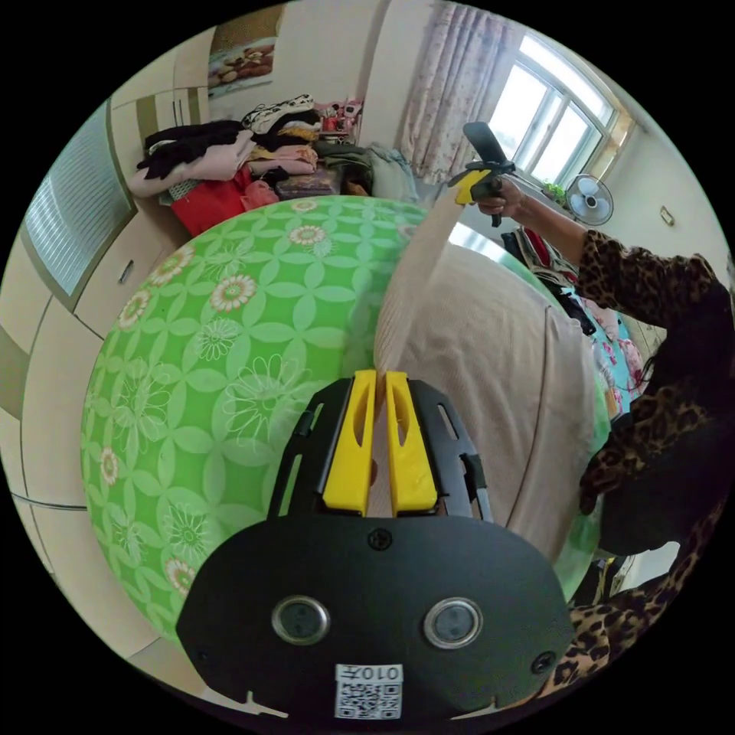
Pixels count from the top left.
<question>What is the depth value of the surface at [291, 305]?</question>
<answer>About 11.5 inches from the camera.</answer>
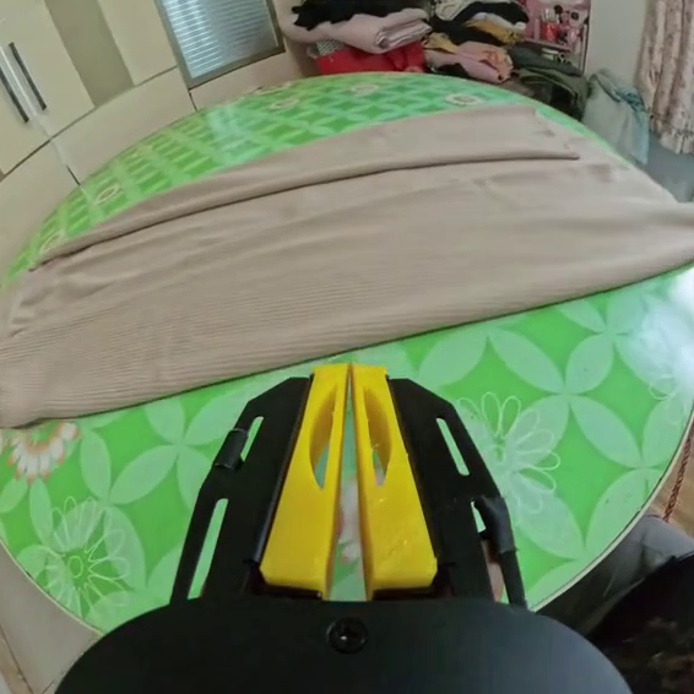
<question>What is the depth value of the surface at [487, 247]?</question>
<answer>About 12.7 inches from the camera.</answer>
